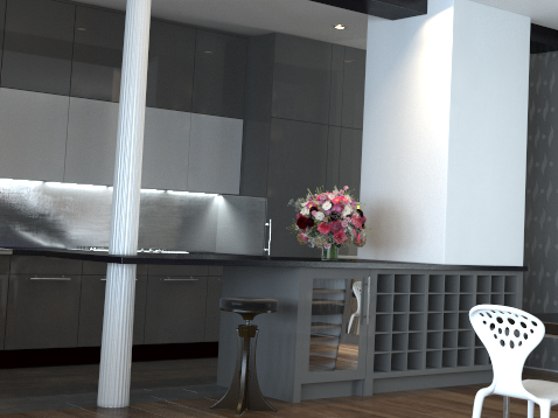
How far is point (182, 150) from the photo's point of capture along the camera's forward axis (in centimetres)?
952

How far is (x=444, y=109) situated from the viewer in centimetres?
784

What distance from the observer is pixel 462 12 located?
7884 mm

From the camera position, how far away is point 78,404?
6.65m

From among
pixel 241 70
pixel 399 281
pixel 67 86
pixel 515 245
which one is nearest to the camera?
pixel 399 281

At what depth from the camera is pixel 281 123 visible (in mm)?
9670

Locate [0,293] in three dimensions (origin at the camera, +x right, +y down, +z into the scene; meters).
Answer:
(-2.09, 0.63, 8.08)

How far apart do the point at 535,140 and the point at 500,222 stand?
156 centimetres

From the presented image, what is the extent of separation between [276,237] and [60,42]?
8.52ft

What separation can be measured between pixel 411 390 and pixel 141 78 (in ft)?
9.98

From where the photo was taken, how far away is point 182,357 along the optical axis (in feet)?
29.8

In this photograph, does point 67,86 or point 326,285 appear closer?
point 326,285

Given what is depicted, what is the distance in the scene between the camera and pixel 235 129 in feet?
32.3

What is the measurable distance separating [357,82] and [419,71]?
7.18ft

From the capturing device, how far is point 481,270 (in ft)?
26.3

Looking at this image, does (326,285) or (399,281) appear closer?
(326,285)

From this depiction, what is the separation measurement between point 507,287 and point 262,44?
3.28 m

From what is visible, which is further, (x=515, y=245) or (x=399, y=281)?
(x=515, y=245)

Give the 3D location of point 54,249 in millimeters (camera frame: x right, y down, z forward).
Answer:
(-1829, 322, 8702)

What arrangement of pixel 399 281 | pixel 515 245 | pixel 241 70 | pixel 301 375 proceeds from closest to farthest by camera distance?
pixel 301 375 → pixel 399 281 → pixel 515 245 → pixel 241 70

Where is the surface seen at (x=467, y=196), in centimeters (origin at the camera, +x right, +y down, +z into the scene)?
(146, -9, 793)

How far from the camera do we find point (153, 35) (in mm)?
9313

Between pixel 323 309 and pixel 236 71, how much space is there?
11.4 ft
